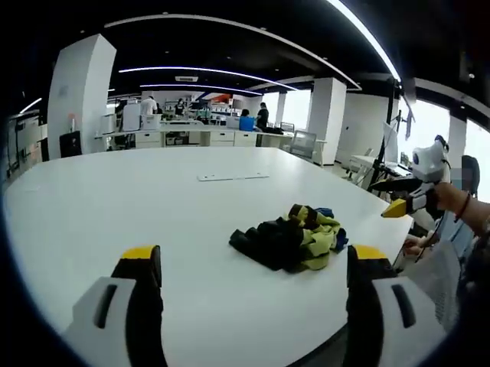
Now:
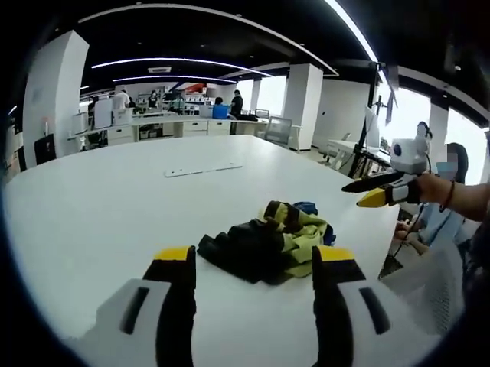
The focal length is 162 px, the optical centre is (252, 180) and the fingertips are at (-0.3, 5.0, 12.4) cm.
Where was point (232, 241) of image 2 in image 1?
[260, 235]
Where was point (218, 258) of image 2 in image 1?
[247, 248]
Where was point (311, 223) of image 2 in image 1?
[327, 224]
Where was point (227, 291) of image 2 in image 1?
[252, 276]
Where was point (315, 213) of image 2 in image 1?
[332, 217]
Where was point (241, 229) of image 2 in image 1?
[270, 225]
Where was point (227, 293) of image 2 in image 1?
[251, 277]
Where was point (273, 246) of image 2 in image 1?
[295, 240]
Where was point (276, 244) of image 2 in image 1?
[297, 237]
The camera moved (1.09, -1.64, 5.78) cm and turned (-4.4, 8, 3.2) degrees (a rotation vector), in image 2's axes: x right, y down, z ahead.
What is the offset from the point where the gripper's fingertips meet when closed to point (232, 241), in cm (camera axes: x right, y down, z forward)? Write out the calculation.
Same point in image 1: (260, 235)
Lens distortion: too large to triangulate
Depth ≈ 23.7 cm
Right of the camera ≈ -3.1 cm
Down from the camera ≈ 9.5 cm
From the fingertips = (right, down, depth) − fingertips = (-3.1, 9.5, 23.7) − (-0.3, 5.0, 12.4) = (-2.8, 4.5, 11.3) cm
Between the fingers? no
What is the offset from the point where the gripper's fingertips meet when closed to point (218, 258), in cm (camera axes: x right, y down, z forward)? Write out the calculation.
Same point in image 1: (247, 248)
Lens distortion: too large to triangulate
Depth ≈ 23.7 cm
Right of the camera ≈ -5.5 cm
Down from the camera ≈ 12.7 cm
From the fingertips = (right, down, depth) − fingertips = (-5.5, 12.7, 23.7) − (-0.3, 5.0, 12.4) = (-5.2, 7.7, 11.3) cm
Between the fingers? no
